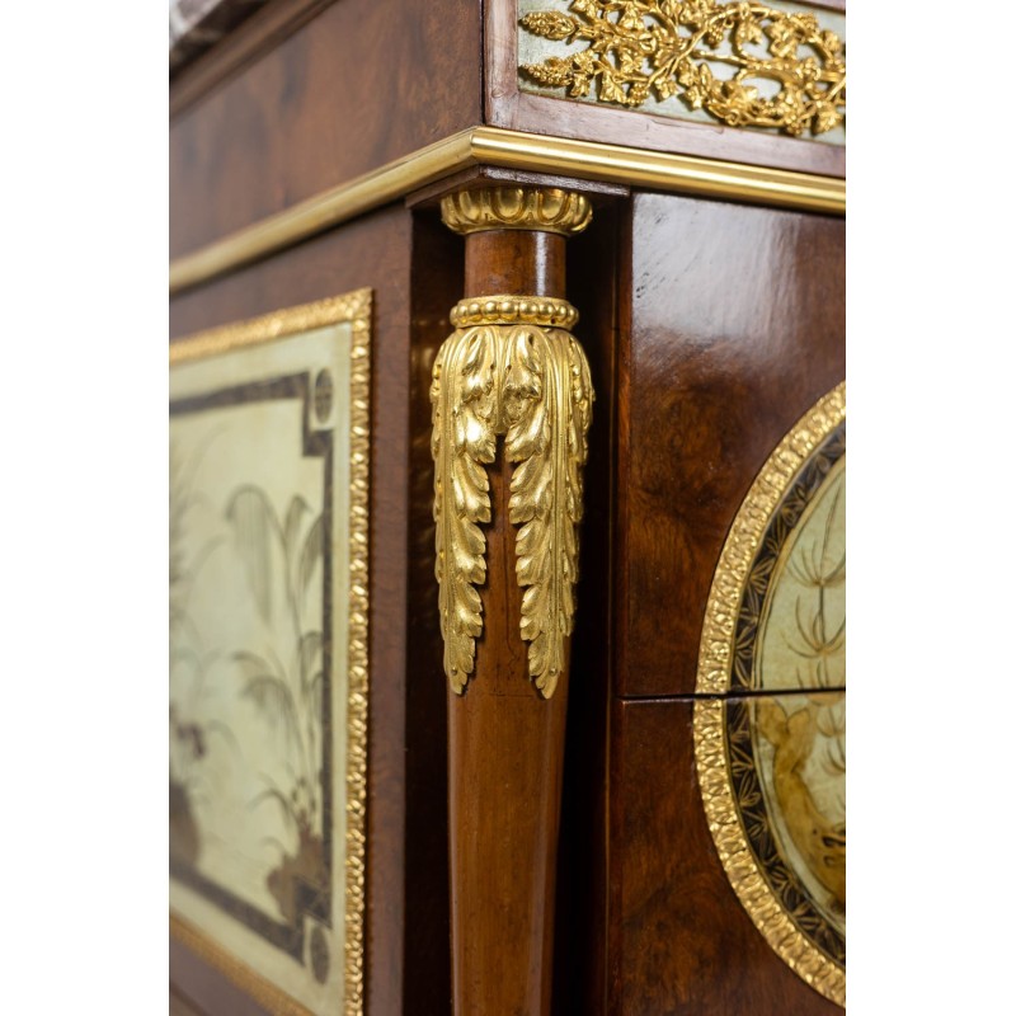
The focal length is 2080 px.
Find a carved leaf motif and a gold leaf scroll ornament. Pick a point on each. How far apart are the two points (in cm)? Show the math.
Carved leaf motif: pixel (461, 485), depth ≈ 82.3 cm
Gold leaf scroll ornament: pixel (541, 487), depth ≈ 81.7 cm
Gap across the image ≈ 3.2 cm
Depth gap = 82.3 - 81.7 = 0.6 cm
Total distance = √(gap across the image² + depth gap²) = √(3.2² + 0.6²) = 3.3 cm
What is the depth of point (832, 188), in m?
0.902
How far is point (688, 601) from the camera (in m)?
0.869
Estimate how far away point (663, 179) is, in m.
0.849
